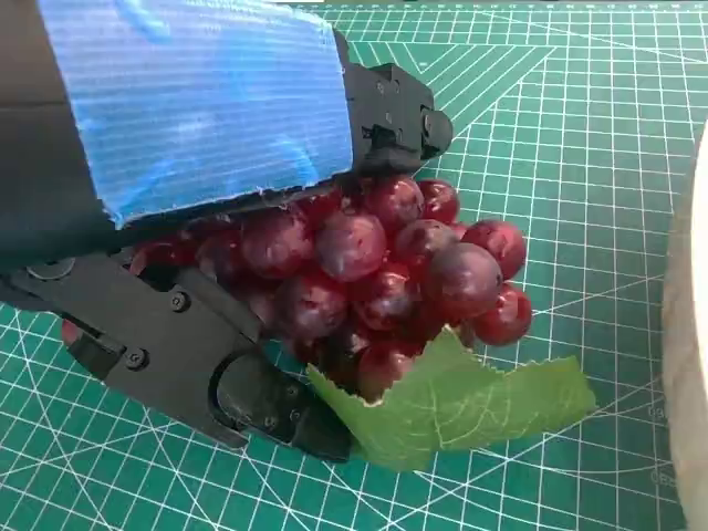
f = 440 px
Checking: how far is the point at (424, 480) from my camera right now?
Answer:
12.4 cm
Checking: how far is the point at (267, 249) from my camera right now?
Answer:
10.7 cm
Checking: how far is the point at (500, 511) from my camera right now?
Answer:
11.7 cm
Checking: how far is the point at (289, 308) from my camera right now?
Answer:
11.1 cm
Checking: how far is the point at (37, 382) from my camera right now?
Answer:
16.0 cm
